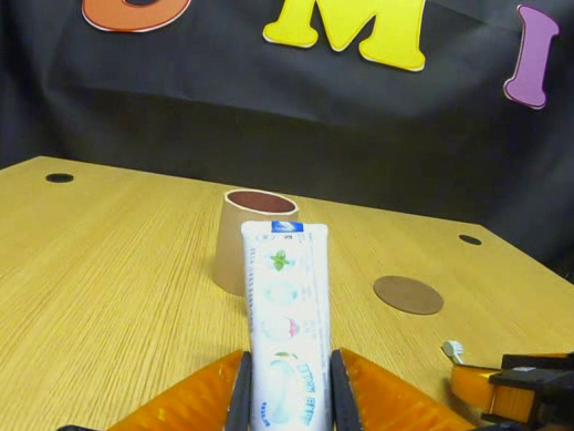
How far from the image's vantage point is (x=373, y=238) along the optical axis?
613 millimetres

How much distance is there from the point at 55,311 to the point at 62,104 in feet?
2.159

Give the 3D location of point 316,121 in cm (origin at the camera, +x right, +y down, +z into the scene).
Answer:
(6.3, -22.8, 72.9)

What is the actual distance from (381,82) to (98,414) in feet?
2.584

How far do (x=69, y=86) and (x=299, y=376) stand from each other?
0.846 m

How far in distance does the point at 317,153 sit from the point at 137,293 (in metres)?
0.550

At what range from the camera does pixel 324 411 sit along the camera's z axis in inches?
4.52

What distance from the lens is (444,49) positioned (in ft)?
2.218

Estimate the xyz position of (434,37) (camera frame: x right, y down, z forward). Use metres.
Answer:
(0.337, -0.464, 0.666)

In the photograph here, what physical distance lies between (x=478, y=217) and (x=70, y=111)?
1.082 metres

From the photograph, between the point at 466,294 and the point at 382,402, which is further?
the point at 466,294

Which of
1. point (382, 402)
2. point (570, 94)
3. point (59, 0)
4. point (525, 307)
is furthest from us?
point (570, 94)

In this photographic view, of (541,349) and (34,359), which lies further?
(541,349)

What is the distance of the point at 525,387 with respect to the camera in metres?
0.148

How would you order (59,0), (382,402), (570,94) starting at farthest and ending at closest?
(570,94) > (59,0) > (382,402)

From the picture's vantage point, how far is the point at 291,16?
655 millimetres

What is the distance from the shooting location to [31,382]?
0.167 m

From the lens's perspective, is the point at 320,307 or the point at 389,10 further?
the point at 389,10

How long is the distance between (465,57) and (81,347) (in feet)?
2.996

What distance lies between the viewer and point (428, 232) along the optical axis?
2.388 ft

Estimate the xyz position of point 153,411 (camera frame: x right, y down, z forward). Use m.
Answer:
(-0.043, 0.072, 0.092)

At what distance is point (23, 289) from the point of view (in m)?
0.258

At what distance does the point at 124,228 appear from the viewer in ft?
1.474
